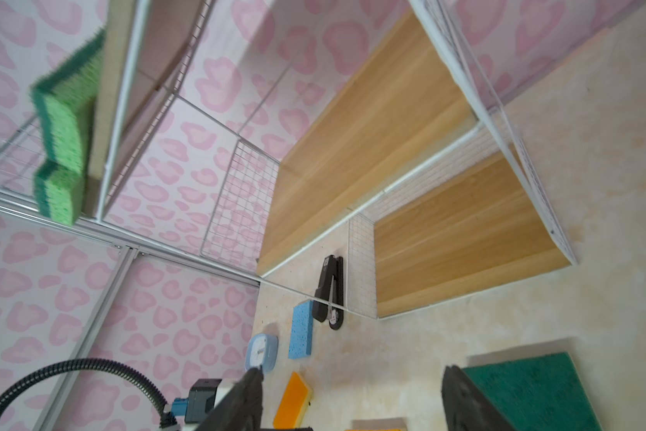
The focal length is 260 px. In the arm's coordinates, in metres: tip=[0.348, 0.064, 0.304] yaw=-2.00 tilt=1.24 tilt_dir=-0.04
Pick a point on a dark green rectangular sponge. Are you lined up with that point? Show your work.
Dark green rectangular sponge: at (534, 390)
Going straight down, the gripper lands at: (564, 405)
Gap right in the picture ≈ -0.021 m
Gap up in the picture ≈ 0.014 m
Picture right, in the arm's axes = (cos(yaw), sin(yaw)) = (cos(-2.00), sin(-2.00)) = (-0.416, -0.909)
Picture up, in the arm's axes = (-sin(yaw), cos(yaw)) = (0.909, -0.416)
Move = gap right · picture right + gap up · picture up = -0.021 · (-0.416, -0.909) + 0.014 · (0.909, -0.416) = (0.021, 0.013) m
Target = tip + move = (0.348, 0.064) + (0.021, 0.013) = (0.369, 0.077) m
Distance to move = √(0.021² + 0.013²) = 0.025 m
Lined up (within 0.02 m)? 0.025 ≥ 0.02, so no
